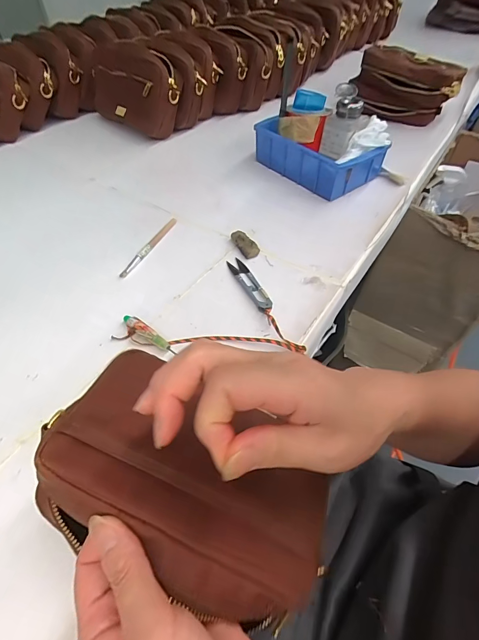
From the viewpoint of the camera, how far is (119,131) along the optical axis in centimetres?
73.7

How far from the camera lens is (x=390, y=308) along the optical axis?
0.824 metres

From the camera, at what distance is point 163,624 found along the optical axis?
16.3 centimetres

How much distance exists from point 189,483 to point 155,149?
67.2cm

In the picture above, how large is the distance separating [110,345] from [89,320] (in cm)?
4.9

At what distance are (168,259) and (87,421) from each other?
30.1 centimetres

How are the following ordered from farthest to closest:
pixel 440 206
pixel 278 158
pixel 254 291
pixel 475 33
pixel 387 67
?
pixel 475 33
pixel 440 206
pixel 387 67
pixel 278 158
pixel 254 291

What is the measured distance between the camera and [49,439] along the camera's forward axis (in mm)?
208

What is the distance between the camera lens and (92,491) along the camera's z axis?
0.195 meters

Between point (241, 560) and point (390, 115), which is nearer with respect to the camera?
point (241, 560)

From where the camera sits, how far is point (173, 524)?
196mm

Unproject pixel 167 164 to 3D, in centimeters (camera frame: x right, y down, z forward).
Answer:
(-13.6, -29.4, 67.7)

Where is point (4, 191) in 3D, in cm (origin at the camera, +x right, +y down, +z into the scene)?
(-40.5, -22.1, 61.6)

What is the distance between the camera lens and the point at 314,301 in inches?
16.92

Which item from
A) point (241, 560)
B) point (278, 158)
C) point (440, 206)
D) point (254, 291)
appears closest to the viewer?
point (241, 560)

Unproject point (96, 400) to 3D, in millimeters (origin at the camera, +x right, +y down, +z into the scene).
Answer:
(-93, 53, 233)

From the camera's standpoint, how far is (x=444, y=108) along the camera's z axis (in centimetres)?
76.8

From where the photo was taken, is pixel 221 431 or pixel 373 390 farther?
pixel 373 390

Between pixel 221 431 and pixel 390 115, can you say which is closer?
pixel 221 431

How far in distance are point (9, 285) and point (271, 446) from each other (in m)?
0.440

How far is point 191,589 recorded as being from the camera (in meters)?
0.186

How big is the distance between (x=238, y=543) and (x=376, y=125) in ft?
2.025

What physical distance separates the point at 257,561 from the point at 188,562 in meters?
0.038
